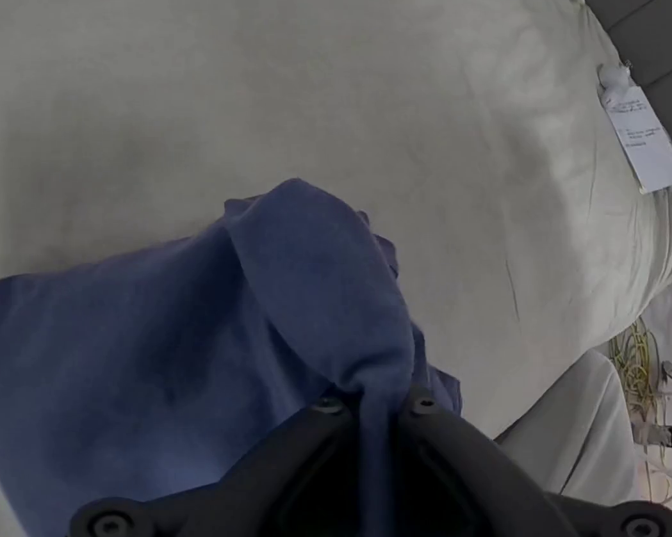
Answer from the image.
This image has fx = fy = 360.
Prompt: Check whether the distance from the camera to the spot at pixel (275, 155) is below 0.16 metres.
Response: no

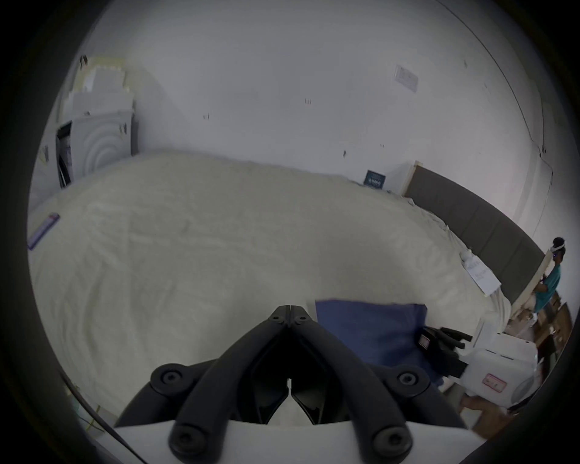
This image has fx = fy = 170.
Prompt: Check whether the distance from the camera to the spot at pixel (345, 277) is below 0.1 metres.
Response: no

